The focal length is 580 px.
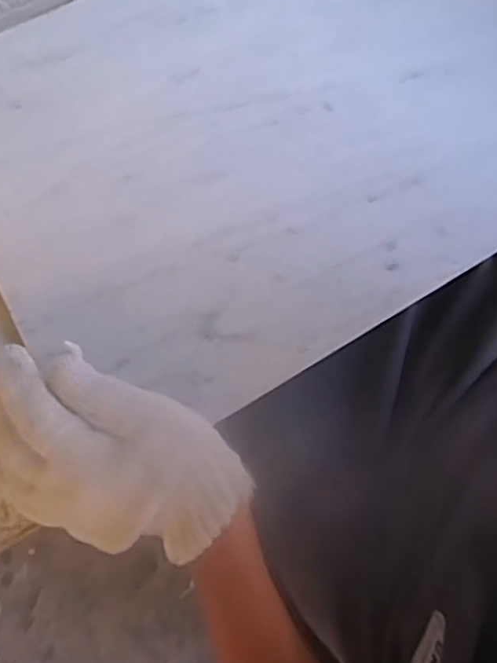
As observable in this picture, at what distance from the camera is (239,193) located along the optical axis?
383 mm

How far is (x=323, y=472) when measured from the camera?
471 mm

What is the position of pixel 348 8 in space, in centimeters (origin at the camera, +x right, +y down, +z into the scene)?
(7.4, -24.1, 38.5)

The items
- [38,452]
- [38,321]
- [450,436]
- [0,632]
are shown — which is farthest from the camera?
[0,632]

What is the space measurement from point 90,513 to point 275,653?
0.12 meters

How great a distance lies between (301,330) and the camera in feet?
1.23

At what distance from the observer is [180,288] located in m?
0.38

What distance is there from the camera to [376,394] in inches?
18.49

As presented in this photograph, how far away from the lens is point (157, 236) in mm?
379

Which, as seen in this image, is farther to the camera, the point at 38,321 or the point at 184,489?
the point at 38,321

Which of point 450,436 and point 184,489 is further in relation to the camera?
point 450,436

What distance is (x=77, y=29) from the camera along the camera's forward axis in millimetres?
378

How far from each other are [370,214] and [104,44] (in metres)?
0.22

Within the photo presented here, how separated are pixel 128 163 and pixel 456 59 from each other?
0.818 feet

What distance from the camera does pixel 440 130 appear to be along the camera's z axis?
383 mm

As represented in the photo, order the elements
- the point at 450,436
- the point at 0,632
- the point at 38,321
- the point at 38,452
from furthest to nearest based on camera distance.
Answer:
the point at 0,632, the point at 450,436, the point at 38,321, the point at 38,452

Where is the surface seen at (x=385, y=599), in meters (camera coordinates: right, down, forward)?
(0.096, 0.174, 0.445)

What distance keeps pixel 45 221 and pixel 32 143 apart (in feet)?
0.18

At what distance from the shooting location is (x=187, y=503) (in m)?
0.33

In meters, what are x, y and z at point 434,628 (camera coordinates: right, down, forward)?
(0.116, 0.173, 0.401)

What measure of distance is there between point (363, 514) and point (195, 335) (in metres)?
0.20

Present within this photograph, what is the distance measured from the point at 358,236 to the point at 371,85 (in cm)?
11.3

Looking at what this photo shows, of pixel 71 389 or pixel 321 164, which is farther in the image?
pixel 321 164
